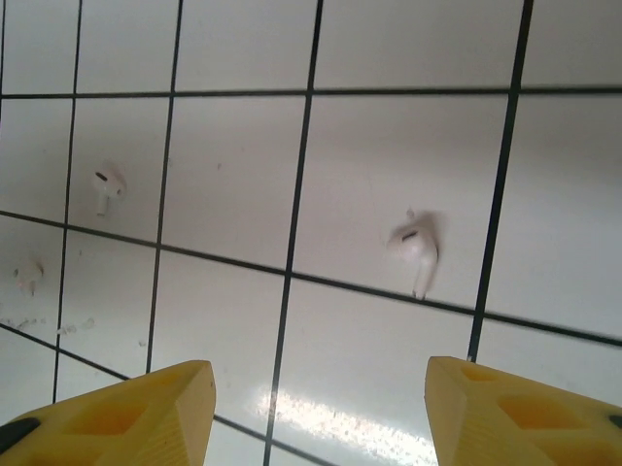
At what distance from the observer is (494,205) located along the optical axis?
0.17 m

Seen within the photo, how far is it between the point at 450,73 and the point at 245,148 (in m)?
0.12

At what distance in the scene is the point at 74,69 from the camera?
0.948 ft

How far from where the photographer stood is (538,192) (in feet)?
0.54

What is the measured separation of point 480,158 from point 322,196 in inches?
3.12

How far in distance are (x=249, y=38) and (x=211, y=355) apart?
19.4 cm

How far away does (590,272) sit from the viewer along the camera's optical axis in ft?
0.51

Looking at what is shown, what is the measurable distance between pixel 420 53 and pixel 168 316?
216 mm

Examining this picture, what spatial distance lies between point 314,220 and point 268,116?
6.6 cm

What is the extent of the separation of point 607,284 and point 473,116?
3.54 inches

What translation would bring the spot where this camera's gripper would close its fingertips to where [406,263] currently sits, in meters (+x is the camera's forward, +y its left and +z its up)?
(0.095, -0.045, 0.021)

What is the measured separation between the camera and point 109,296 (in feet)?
0.92

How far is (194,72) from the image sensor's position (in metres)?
0.24

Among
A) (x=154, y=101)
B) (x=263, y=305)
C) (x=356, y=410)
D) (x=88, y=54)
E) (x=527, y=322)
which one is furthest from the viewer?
(x=88, y=54)

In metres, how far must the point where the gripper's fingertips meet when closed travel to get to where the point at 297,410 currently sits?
0.14

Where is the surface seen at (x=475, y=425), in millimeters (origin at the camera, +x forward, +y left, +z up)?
(66, -28, -33)

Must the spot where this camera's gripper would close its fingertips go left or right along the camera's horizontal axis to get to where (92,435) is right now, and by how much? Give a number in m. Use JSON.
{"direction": "left", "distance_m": 0.036}

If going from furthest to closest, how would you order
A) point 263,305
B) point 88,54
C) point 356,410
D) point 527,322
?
point 88,54
point 263,305
point 356,410
point 527,322

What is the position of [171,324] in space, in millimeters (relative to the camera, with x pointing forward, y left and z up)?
(254, 92, -58)

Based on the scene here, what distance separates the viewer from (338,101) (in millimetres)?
201

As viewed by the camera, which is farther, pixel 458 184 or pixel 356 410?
pixel 356 410

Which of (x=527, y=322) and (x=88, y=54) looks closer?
(x=527, y=322)

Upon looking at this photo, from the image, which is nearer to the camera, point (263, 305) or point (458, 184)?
point (458, 184)

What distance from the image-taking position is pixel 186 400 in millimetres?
75

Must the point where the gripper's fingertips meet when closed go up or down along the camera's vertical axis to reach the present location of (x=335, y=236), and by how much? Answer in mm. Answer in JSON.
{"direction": "up", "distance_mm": 35}

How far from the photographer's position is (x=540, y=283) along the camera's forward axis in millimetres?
164

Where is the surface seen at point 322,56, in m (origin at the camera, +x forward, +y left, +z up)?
(0.204, -0.006, 0.096)
